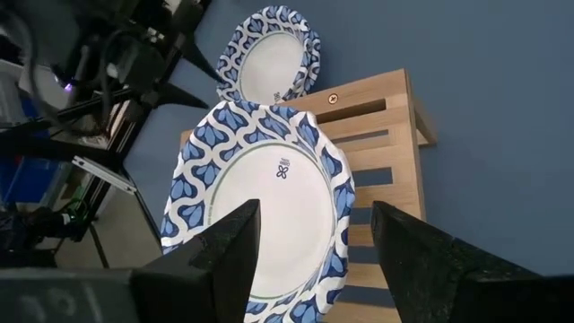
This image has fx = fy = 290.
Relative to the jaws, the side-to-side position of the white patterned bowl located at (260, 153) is 0.034 m left.
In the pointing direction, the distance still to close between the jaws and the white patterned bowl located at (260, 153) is 0.117 m.
